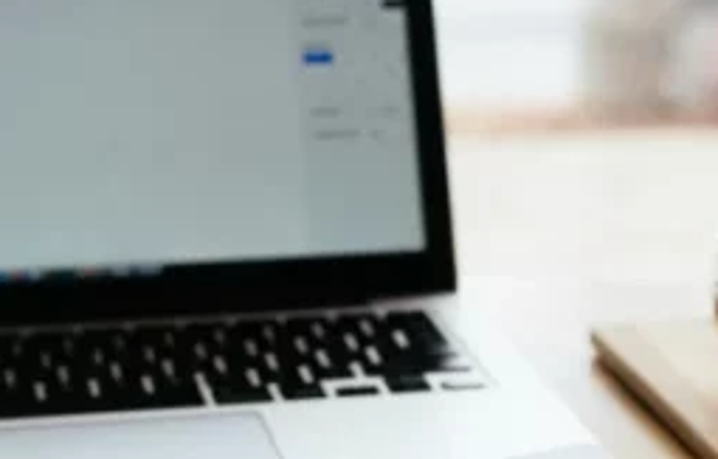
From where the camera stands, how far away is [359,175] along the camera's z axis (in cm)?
115

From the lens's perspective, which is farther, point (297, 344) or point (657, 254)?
point (657, 254)

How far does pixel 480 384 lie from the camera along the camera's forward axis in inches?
40.7

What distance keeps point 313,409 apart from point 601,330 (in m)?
0.19

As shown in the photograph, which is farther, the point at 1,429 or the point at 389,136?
the point at 389,136

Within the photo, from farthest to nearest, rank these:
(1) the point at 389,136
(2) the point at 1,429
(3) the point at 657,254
(3) the point at 657,254
(1) the point at 389,136
(2) the point at 1,429

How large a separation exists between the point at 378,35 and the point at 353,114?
5 cm

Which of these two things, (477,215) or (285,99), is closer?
(285,99)

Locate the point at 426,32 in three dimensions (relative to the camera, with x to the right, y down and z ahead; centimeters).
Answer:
(4, -11, 116)

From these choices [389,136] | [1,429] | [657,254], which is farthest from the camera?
[657,254]

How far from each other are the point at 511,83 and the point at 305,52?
12.2 ft

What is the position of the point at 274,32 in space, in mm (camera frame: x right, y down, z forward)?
(-47, -109, 1154)

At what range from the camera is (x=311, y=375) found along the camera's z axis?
1.04 metres

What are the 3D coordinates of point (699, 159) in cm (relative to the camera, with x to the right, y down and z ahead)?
(70, -15, 427)

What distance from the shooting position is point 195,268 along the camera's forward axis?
113 centimetres

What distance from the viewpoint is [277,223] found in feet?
3.75

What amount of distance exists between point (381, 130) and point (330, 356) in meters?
0.15

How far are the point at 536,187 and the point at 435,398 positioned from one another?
3.05m

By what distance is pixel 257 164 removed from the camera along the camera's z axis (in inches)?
45.1

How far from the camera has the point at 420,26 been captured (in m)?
1.16

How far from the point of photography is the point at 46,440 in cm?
97

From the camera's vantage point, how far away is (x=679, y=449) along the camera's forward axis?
993 mm

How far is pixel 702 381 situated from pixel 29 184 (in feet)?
1.23
